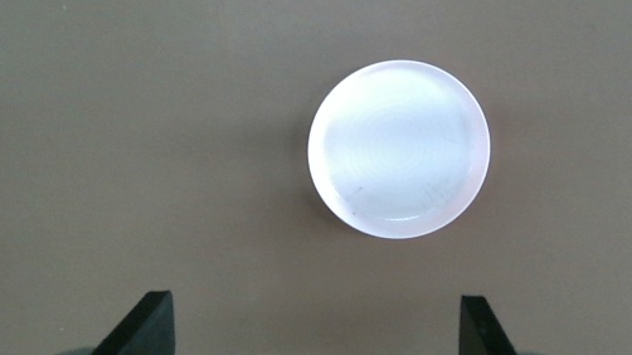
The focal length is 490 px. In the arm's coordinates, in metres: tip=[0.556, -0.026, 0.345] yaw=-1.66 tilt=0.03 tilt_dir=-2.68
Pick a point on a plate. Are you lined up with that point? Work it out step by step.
Plate: pixel (398, 140)
Spot straight below the gripper: (334, 141)
Offset right in the picture ≈ 0.066 m
Offset up in the picture ≈ 0.000 m
Picture right, in the arm's axes = (cos(yaw), sin(yaw)) = (cos(-1.66), sin(-1.66)) = (-0.089, -0.996)
Picture up, in the arm's axes = (-sin(yaw), cos(yaw)) = (0.996, -0.089)
Move = offset right × picture right + offset up × picture up = 0.066 × (-0.089, -0.996) + 0.000 × (0.996, -0.089) = (-0.006, -0.066) m
New position = tip + move = (0.556, -0.026) + (-0.006, -0.066) = (0.550, -0.092) m
Length of the move = √((-0.006)² + (-0.066)²) = 0.066 m
Lined up (within 0.02 m)? 0.066 ≥ 0.02, so no
